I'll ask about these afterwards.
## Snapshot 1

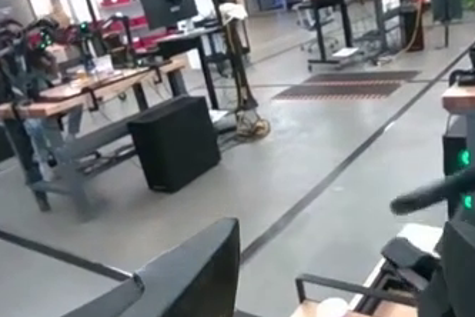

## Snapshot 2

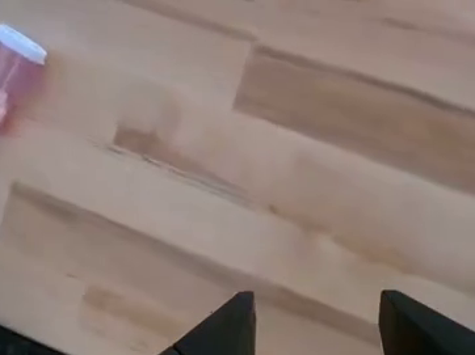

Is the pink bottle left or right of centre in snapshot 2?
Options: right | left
left

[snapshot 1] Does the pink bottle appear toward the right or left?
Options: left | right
right

